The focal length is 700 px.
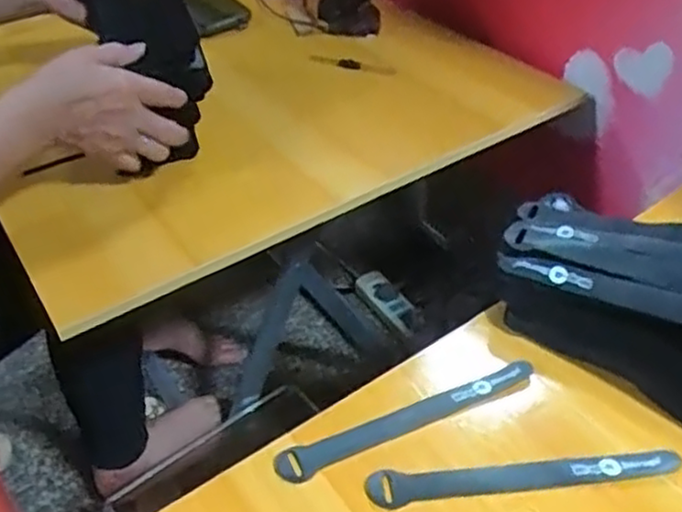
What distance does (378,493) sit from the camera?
1.499 feet

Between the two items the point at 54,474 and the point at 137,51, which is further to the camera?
the point at 54,474

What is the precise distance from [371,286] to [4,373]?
713mm

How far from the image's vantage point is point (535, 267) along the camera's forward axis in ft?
1.800

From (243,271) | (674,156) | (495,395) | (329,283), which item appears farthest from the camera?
(329,283)

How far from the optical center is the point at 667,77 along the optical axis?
2.509 feet

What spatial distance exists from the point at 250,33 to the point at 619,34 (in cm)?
50.1

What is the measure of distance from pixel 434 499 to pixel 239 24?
31.48 inches

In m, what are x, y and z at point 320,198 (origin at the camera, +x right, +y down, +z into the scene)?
(-0.019, -0.051, 0.629)

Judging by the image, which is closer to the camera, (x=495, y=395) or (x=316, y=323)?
(x=495, y=395)

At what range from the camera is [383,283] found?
4.238 ft

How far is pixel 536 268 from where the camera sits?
0.548 metres

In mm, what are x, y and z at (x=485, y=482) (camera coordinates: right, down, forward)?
(95, 149, 468)

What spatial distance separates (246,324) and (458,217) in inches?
16.71

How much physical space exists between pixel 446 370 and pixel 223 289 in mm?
528

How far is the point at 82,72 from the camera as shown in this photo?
0.680 m

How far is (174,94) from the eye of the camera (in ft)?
2.189

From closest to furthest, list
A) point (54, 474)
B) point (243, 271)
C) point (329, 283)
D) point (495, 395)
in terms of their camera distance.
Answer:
1. point (495, 395)
2. point (243, 271)
3. point (54, 474)
4. point (329, 283)

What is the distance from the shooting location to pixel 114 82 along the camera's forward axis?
646mm

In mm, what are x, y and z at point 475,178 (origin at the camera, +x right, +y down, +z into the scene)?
(235, -136, 1243)

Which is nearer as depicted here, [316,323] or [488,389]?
[488,389]

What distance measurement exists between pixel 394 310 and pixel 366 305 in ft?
0.174

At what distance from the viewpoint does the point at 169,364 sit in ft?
3.946
